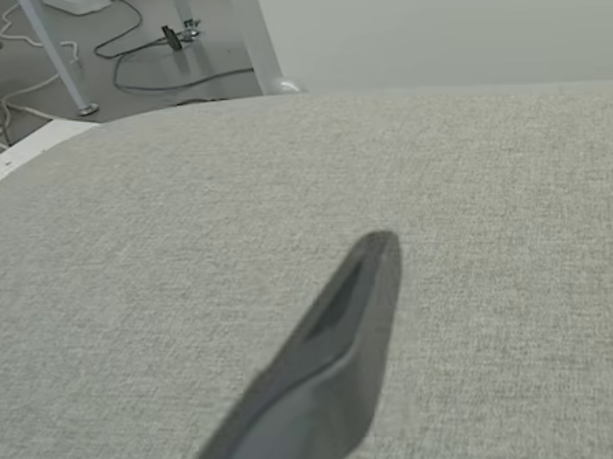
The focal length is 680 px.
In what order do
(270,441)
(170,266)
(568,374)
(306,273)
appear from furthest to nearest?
(170,266)
(306,273)
(568,374)
(270,441)

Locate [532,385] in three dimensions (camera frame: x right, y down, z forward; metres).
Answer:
(0.062, 0.045, 0.181)

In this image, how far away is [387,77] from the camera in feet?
2.091

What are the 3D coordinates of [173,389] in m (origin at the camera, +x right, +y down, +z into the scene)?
(-0.039, 0.050, 0.228)

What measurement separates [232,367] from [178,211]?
0.347 ft

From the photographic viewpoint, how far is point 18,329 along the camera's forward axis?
28.1 centimetres

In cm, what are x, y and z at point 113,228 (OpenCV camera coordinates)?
(-7.9, -0.1, 32.0)

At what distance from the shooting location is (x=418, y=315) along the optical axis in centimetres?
21.7

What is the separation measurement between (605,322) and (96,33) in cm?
170.9

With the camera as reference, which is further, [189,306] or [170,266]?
[170,266]

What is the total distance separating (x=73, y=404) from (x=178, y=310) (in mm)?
43

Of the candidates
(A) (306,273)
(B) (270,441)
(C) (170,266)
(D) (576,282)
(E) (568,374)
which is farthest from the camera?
(C) (170,266)

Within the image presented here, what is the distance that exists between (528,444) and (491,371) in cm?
2.7

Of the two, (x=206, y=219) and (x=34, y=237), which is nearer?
(x=206, y=219)

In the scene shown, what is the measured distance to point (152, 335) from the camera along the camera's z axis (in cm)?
25.3

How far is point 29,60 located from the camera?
162.5cm

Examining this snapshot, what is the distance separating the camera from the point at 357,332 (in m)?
0.084

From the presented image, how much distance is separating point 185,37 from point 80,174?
1.247 meters

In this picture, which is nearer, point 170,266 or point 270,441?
point 270,441

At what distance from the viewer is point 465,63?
595 mm

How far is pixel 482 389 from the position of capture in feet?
0.612

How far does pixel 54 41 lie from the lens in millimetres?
1308

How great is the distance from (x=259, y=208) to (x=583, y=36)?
376mm
